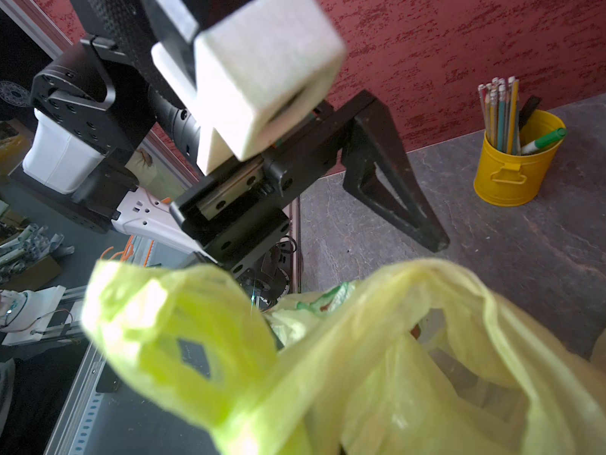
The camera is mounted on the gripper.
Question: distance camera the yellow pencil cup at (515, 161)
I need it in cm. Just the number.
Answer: 38.6

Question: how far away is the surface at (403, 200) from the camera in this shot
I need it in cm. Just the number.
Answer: 14.2

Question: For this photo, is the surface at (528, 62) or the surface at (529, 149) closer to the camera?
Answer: surface at (529, 149)

